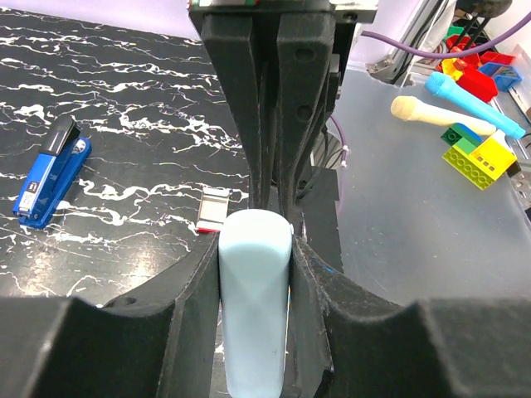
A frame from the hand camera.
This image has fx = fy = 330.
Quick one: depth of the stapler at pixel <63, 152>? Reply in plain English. I'd estimate 42.8 cm.
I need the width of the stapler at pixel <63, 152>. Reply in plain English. 5.2 cm or so.
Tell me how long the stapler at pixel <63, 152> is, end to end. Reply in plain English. I'd say 14.5 cm.
